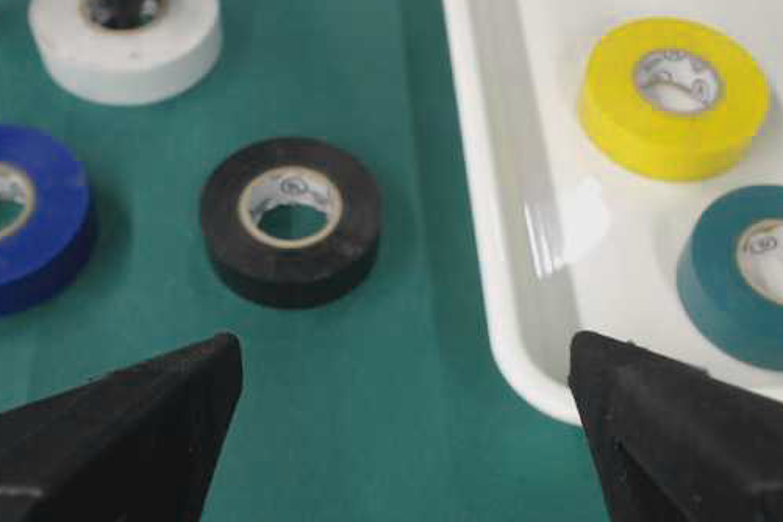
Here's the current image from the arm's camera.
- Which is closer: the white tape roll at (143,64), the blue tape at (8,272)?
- the blue tape
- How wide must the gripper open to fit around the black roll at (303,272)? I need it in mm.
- 63 millimeters
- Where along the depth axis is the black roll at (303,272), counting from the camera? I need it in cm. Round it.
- 35 centimeters
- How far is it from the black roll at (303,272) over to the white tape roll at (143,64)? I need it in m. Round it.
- 0.12 meters
